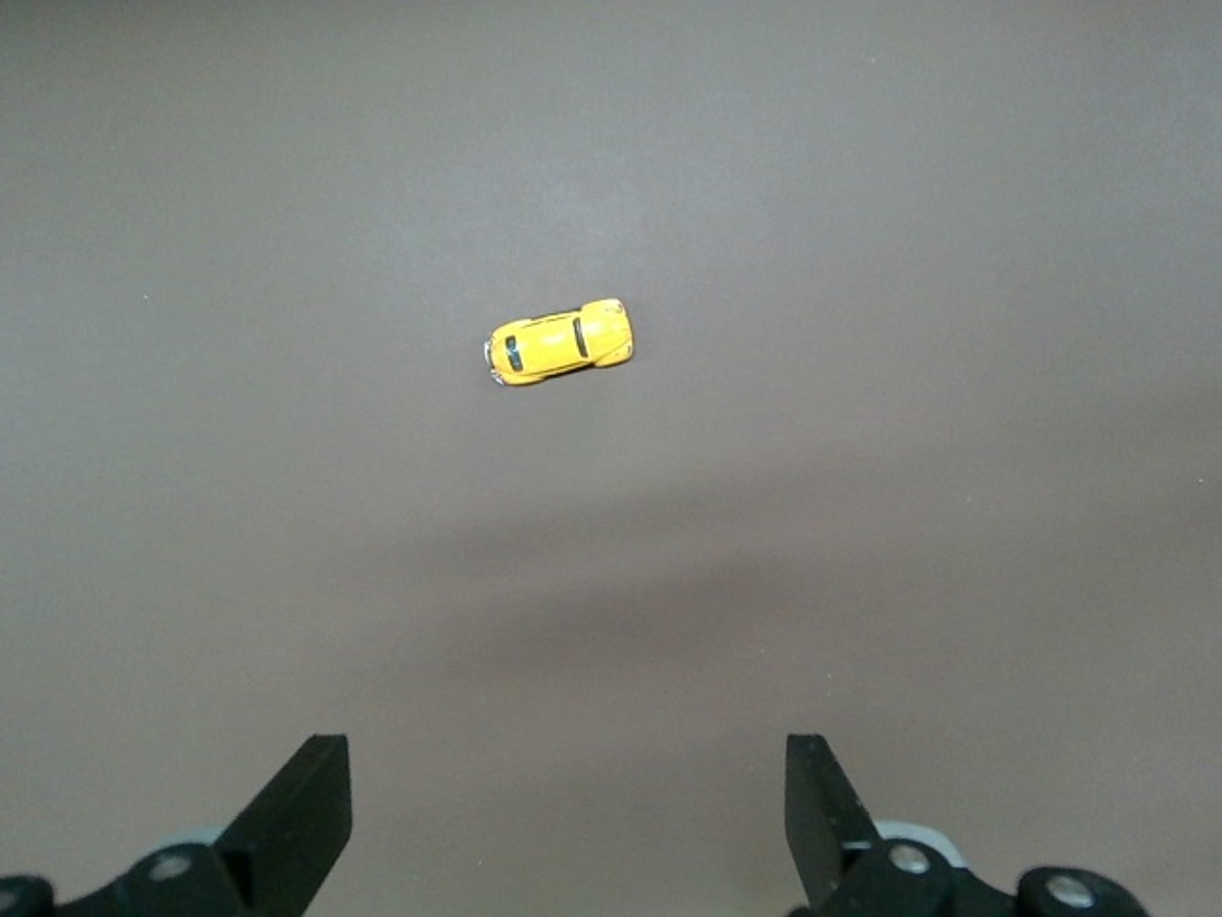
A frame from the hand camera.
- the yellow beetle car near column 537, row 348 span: 109 mm
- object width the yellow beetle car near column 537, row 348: 44 mm
